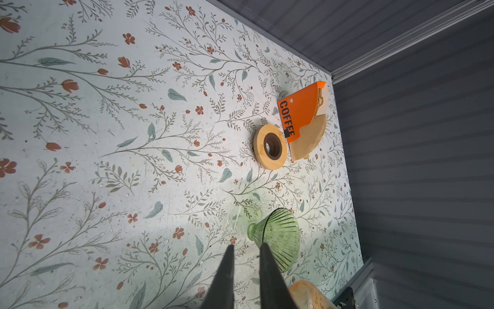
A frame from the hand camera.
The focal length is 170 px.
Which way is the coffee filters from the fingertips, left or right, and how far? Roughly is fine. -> right: 162 millimeters
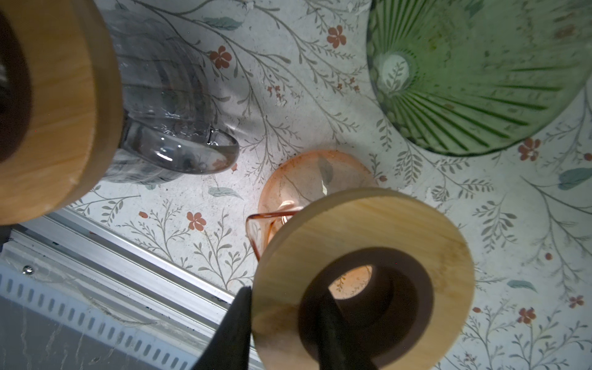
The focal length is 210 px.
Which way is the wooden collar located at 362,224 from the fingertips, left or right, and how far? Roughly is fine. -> right: 30 millimeters
